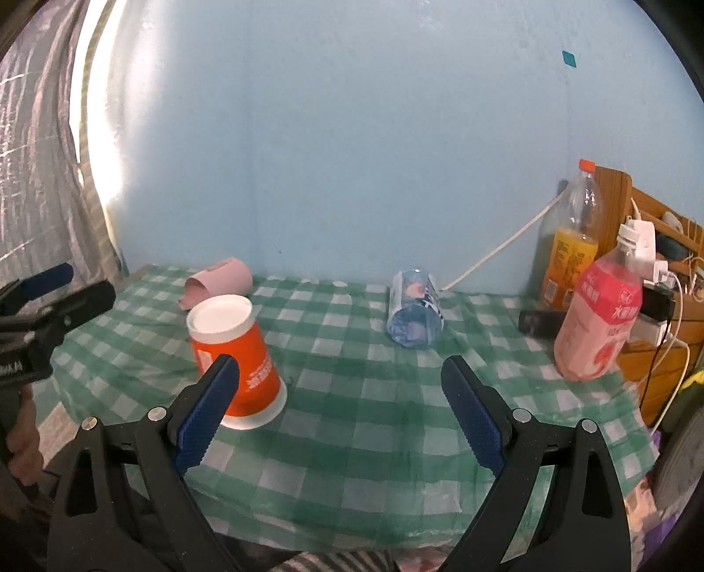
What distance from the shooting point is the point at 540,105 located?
0.273 meters

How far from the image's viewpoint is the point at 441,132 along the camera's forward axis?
0.342 m

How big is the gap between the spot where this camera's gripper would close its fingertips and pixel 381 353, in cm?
19.9

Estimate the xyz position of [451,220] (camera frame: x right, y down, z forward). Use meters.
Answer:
(0.176, -0.104, 0.401)

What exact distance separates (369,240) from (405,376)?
24.1cm

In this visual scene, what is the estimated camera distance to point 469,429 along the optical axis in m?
0.077

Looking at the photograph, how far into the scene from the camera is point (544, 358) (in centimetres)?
27.7

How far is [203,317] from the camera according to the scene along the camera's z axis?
201 millimetres

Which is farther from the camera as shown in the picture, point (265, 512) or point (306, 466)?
point (306, 466)

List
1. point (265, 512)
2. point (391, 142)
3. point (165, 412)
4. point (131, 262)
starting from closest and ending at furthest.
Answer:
point (165, 412), point (265, 512), point (391, 142), point (131, 262)

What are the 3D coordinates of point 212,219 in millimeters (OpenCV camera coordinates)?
(-257, -132, 489)

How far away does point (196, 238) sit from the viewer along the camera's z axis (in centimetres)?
51.8

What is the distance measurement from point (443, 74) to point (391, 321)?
0.373m

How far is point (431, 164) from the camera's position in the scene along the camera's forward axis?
0.369 m

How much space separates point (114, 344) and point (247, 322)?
0.972 feet

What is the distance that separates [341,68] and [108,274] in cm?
72.2

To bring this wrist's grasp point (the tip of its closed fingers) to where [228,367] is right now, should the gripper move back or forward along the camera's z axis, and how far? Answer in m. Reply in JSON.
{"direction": "back", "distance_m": 0.032}

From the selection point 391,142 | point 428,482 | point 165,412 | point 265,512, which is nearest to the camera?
point 165,412

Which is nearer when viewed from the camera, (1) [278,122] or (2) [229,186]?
(1) [278,122]

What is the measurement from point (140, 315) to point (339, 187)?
404 mm

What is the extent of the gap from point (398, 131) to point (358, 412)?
378mm

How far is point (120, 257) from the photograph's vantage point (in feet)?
1.958

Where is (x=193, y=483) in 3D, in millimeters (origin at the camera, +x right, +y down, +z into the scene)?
(-123, 165, 157)

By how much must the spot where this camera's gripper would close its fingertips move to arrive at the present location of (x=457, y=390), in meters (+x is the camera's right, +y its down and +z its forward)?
(0.043, 0.003, -0.038)

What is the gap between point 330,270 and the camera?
484 mm

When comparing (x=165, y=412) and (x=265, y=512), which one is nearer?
(x=165, y=412)

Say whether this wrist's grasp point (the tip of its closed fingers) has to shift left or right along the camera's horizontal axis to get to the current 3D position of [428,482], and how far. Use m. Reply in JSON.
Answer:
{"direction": "right", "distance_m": 0.068}
